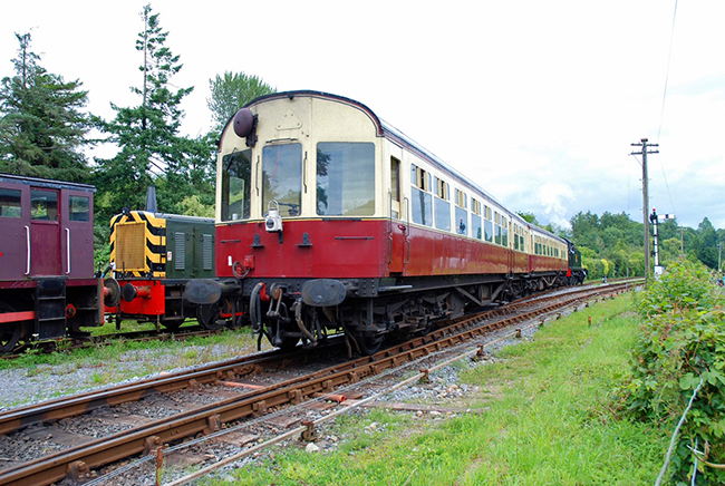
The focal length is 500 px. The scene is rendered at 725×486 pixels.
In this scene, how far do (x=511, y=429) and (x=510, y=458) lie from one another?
2.13ft

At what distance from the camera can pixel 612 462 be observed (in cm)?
365

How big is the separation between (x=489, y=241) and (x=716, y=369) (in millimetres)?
10066

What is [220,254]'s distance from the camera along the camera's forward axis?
805 centimetres

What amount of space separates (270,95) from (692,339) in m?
6.25

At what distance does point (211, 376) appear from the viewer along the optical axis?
681 centimetres

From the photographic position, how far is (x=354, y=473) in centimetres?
382

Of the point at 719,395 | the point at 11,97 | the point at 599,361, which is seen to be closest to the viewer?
the point at 719,395

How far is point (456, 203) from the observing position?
10703 mm

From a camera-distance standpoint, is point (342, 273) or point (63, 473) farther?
point (342, 273)

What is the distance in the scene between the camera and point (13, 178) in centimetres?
922

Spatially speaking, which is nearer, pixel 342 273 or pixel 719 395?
pixel 719 395

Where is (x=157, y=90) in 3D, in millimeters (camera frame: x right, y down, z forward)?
(-10765, -8008, 26203)

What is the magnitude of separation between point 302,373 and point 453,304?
16.0 ft

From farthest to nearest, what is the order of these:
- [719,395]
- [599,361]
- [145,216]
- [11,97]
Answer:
1. [11,97]
2. [145,216]
3. [599,361]
4. [719,395]

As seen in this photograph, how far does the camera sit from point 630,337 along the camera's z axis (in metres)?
8.51

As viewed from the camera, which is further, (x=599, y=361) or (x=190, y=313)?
(x=190, y=313)

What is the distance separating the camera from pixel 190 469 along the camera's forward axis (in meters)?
4.01

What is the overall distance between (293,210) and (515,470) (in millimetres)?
4680

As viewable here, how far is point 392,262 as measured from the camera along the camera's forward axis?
716cm

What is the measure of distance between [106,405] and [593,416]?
5.17 metres

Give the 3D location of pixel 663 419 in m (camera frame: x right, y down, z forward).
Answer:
(2.43, 1.43, 4.02)

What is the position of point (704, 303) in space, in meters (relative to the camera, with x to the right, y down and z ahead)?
(3.73, 0.66, 5.44)
